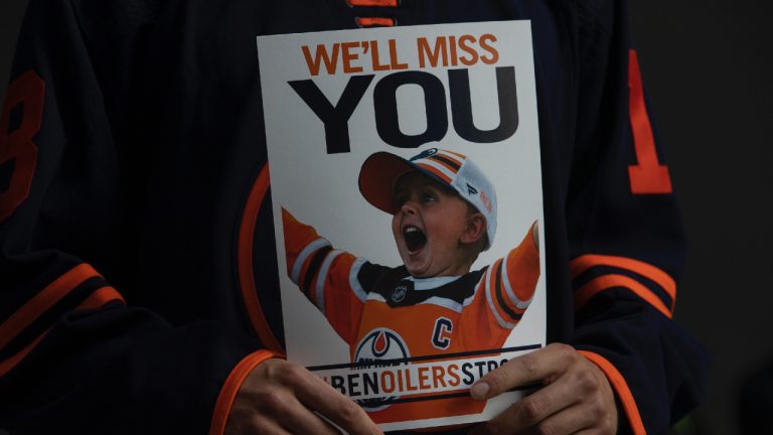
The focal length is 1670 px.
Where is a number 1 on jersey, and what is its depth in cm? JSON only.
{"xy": [643, 139], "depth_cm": 122.1}
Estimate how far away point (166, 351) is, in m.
1.028
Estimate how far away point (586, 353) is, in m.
1.088
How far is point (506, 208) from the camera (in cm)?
106.1
